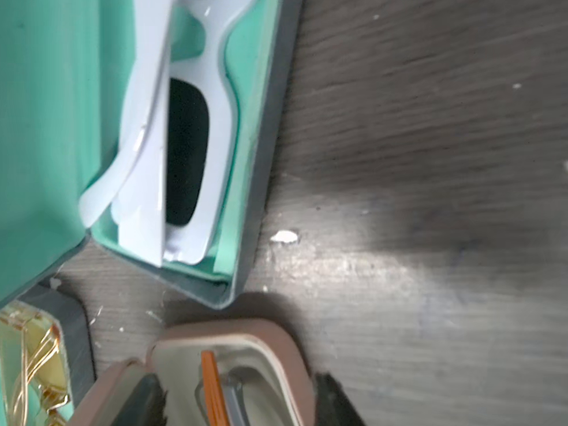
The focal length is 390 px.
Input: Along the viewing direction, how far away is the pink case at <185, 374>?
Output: around 16.4 cm
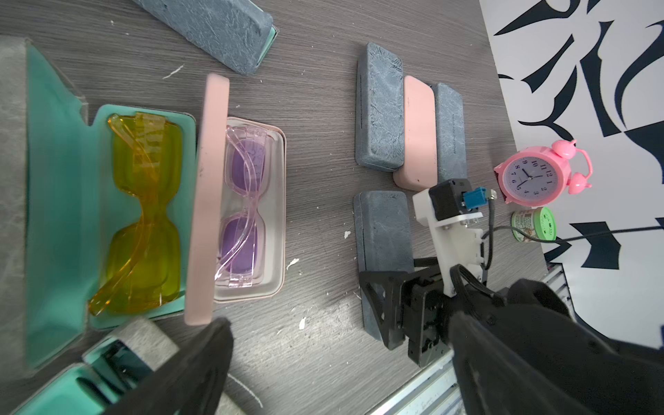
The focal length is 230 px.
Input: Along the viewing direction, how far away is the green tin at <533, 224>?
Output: around 45.6 cm
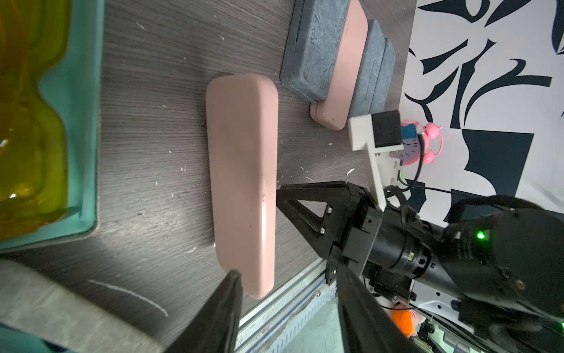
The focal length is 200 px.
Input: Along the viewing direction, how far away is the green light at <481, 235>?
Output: around 13.0 cm
